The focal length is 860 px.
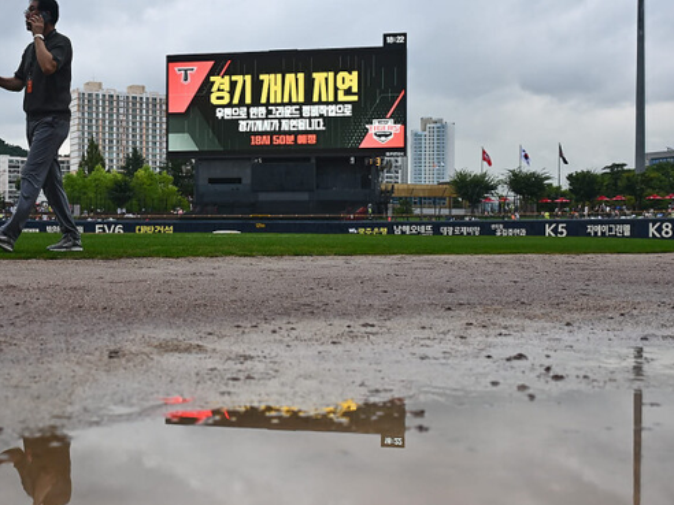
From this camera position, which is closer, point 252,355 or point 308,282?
point 252,355

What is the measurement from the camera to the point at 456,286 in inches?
304

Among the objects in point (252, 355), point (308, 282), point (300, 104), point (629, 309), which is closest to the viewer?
point (252, 355)

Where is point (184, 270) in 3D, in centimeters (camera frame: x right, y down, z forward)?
(-163, 19, 909)

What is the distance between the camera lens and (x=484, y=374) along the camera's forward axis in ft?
10.8

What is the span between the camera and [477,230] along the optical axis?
1421 inches

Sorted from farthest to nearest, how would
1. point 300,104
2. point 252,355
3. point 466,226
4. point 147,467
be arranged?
1. point 300,104
2. point 466,226
3. point 252,355
4. point 147,467

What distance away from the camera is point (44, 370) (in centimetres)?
310

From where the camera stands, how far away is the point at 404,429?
2.38 metres

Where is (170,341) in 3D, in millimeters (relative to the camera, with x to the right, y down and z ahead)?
(-783, 418, 3981)

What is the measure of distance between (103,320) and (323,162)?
44.2 m

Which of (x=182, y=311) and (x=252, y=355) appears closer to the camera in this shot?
(x=252, y=355)

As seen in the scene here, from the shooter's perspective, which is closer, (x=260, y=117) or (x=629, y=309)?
(x=629, y=309)

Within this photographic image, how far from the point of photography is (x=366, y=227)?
3826 centimetres

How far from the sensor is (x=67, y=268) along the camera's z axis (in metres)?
8.60

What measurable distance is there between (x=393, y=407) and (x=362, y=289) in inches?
179

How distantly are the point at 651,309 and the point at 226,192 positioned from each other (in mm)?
43092

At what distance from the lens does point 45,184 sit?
33.5 feet

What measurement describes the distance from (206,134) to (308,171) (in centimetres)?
653

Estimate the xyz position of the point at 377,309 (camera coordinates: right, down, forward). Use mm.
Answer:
(252, 374, 5638)

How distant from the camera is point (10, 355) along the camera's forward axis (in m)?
3.42

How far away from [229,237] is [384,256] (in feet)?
34.2

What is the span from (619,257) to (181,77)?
109 feet
